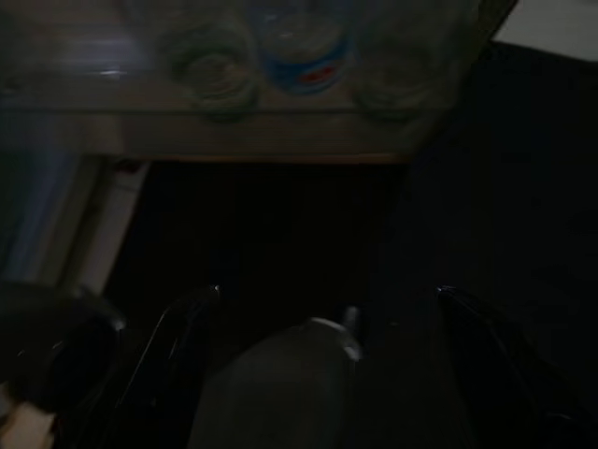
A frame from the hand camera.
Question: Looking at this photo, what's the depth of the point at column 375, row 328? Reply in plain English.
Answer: The range from the camera to the point at column 375, row 328 is 63.0 centimetres.

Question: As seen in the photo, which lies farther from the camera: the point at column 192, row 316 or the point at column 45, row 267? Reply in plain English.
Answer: Of the point at column 192, row 316 and the point at column 45, row 267, the more distant from the viewpoint is the point at column 45, row 267.

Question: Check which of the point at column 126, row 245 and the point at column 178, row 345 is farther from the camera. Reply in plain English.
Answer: Of the point at column 126, row 245 and the point at column 178, row 345, the more remote from the camera is the point at column 126, row 245.

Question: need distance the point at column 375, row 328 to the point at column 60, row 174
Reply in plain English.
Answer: The estimated distance from the point at column 60, row 174 to the point at column 375, row 328 is 58.2 centimetres.

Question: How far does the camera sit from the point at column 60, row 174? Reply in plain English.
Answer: From the lens, the point at column 60, row 174 is about 62.4 centimetres away.

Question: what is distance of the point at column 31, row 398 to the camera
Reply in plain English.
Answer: Looking through the camera, the point at column 31, row 398 is about 29.8 centimetres away.

